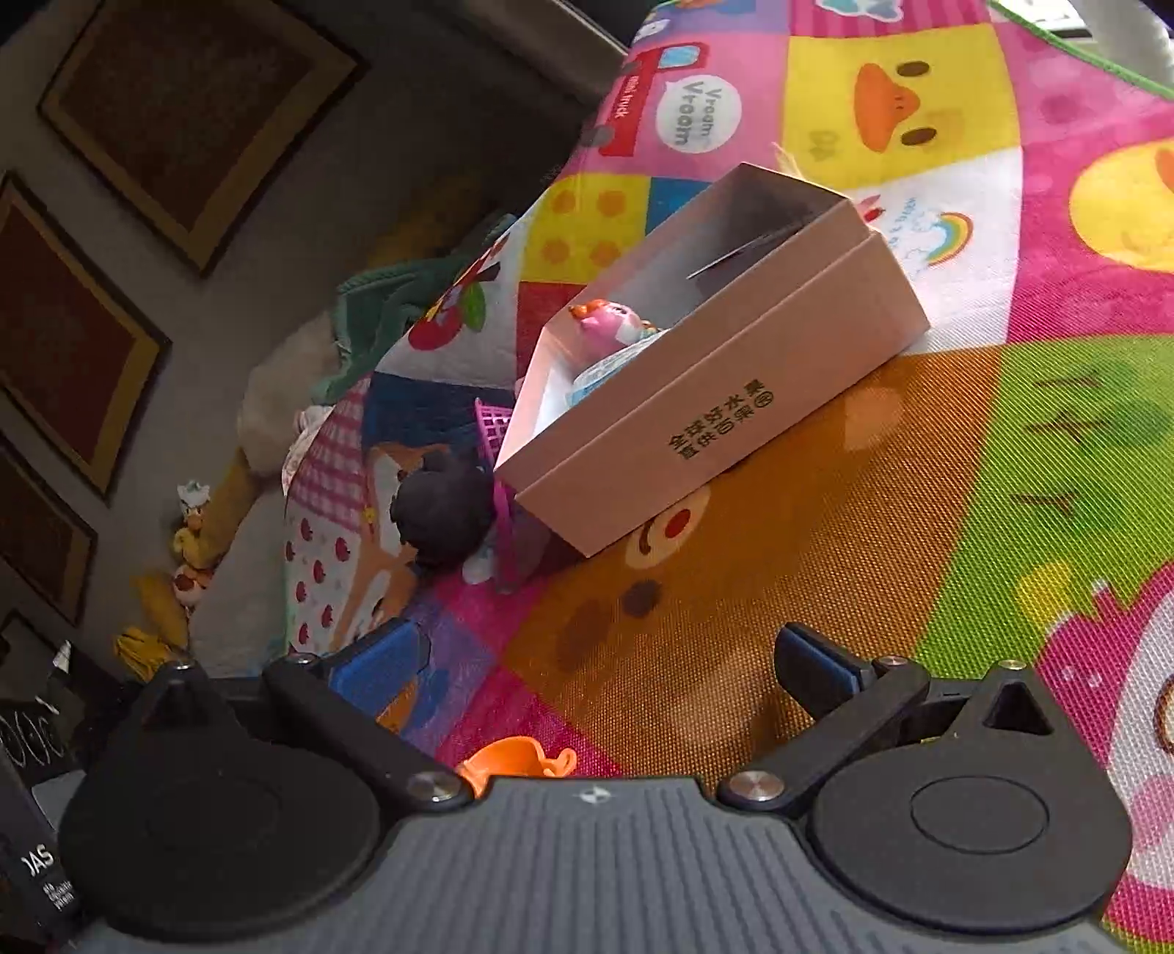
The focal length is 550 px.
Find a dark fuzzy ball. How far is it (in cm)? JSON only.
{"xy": [444, 507], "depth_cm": 37.0}
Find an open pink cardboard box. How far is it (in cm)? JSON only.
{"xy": [742, 381], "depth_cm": 21.3}
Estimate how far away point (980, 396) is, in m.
0.156
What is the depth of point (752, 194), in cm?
32.7
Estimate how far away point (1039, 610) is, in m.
0.103
